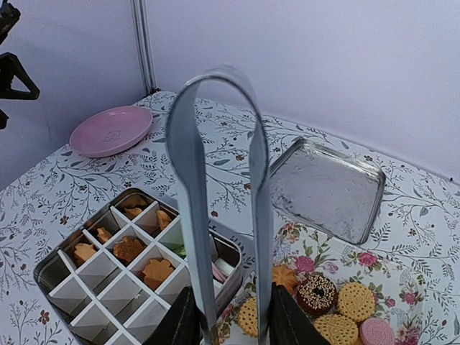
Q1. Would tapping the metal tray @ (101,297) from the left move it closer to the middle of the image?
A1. Yes.

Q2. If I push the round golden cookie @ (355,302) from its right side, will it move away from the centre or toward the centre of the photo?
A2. Toward the centre.

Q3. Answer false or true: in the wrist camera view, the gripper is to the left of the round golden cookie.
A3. True.

